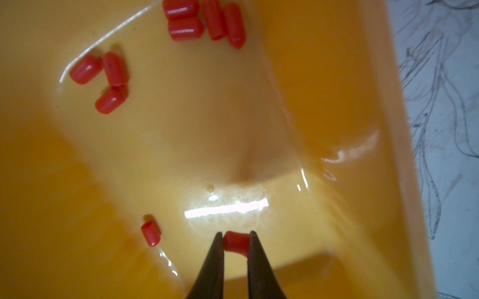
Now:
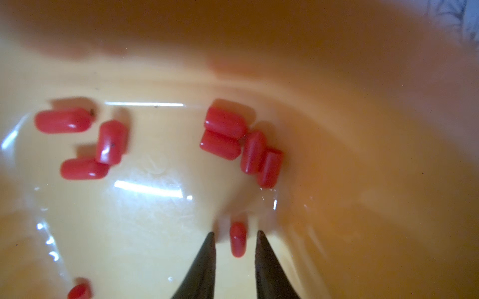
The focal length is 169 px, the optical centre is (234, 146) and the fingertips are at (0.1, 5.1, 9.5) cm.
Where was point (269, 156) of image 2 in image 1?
[227, 11]
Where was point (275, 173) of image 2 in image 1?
[237, 22]
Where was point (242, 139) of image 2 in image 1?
[199, 13]
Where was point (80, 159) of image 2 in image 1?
[104, 94]
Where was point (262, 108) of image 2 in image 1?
out of view
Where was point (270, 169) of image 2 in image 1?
[234, 23]
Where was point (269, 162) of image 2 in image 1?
[230, 17]
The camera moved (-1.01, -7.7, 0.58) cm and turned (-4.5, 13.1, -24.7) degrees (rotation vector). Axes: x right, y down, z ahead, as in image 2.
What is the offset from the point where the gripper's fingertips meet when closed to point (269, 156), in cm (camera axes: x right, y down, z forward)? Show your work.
Match in image 1: (227, 11)
Lens distortion: small
Without the rotation = (227, 11) rotated by (4.5, -13.1, 24.7) degrees = (252, -9)
Disparity in y = -9 − 156 = -165 px
Pixels from centre = -9 − 146 = -155 px
Depth = (focal length × move down − pixels from centre × move ahead) ÷ disparity = (169 × (-7.7) − (-155) × 0.58) ÷ (-165) = (-1301.3 − (-89.9)) ÷ (-165) = -1211.4 ÷ (-165) = 7.3 cm
Right of the camera = (x − centre x) × depth ÷ focal length = (269 − 234) × 7.3 ÷ 169 = 1.5 cm
Down from the camera = (y − centre y) × depth ÷ focal length = (156 − 146) × 7.3 ÷ 169 = 0.4 cm
From the fingertips = (right, down, depth) − fingertips = (1.5, 0.4, 7.3) − (0.1, 5.1, 9.5) = (1.4, -4.7, -2.2) cm
Between the fingers? no
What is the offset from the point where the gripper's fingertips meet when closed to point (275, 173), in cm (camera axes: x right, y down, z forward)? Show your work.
Match in image 1: (237, 22)
Lens distortion: small
Without the rotation = (237, 22) rotated by (4.5, -13.1, 24.7) degrees = (256, 8)
Disparity in y = 8 − 173 = -165 px
Pixels from centre = 8 − 146 = -138 px
Depth = (focal length × move down − pixels from centre × move ahead) ÷ disparity = (169 × (-7.7) − (-138) × 0.58) ÷ (-165) = (-1301.3 − (-80.04)) ÷ (-165) = -1221.26 ÷ (-165) = 7.4 cm
Right of the camera = (x − centre x) × depth ÷ focal length = (275 − 234) × 7.4 ÷ 169 = 1.8 cm
Down from the camera = (y − centre y) × depth ÷ focal length = (173 − 146) × 7.4 ÷ 169 = 1.2 cm
From the fingertips = (right, down, depth) − fingertips = (1.8, 1.2, 7.4) − (0.1, 5.1, 9.5) = (1.7, -3.9, -2.1) cm
Between the fingers? no
